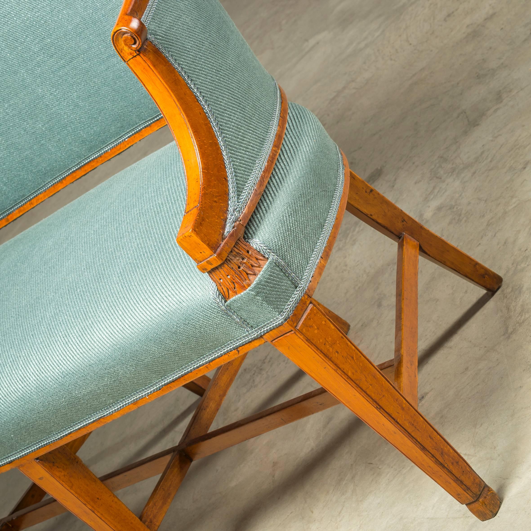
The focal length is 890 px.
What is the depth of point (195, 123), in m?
0.914
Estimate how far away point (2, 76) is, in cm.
132.2
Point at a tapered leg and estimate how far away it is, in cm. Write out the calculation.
Pixel: (379, 404)
Opposite edges: (288, 322), (495, 513)
Apparent span = √((495 − 288)² + (513 − 322)²) = 282 px
Physical span ≈ 33.0 cm
Distance from the camera = focal length × physical span ÷ apparent span = 890 × 33.0 ÷ 282 = 104.1 cm
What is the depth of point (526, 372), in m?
1.294
